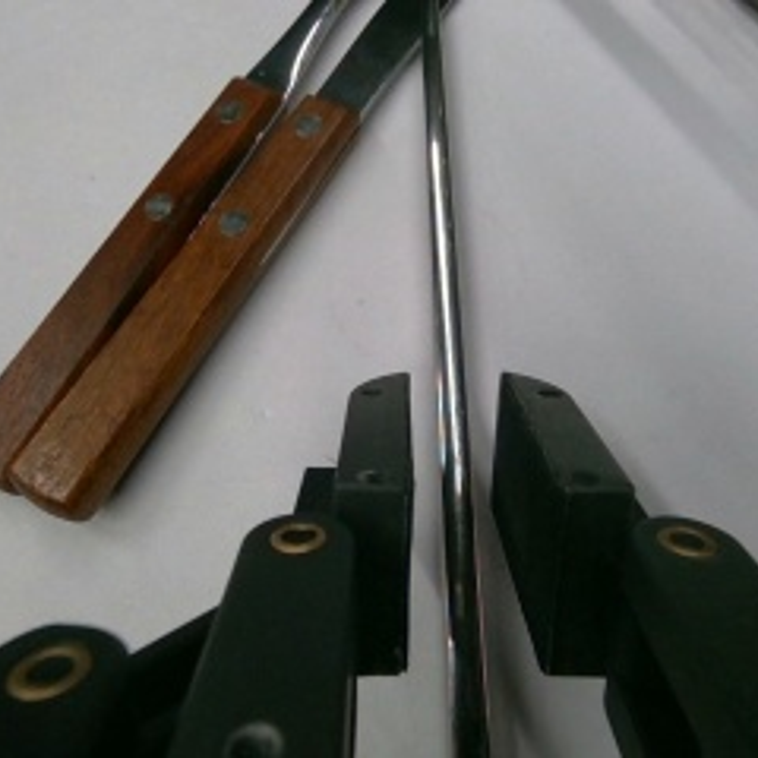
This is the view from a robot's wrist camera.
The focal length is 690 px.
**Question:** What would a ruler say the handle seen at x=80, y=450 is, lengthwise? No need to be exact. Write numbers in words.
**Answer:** nine centimetres

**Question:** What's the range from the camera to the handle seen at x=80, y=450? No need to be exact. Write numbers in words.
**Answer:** twelve centimetres

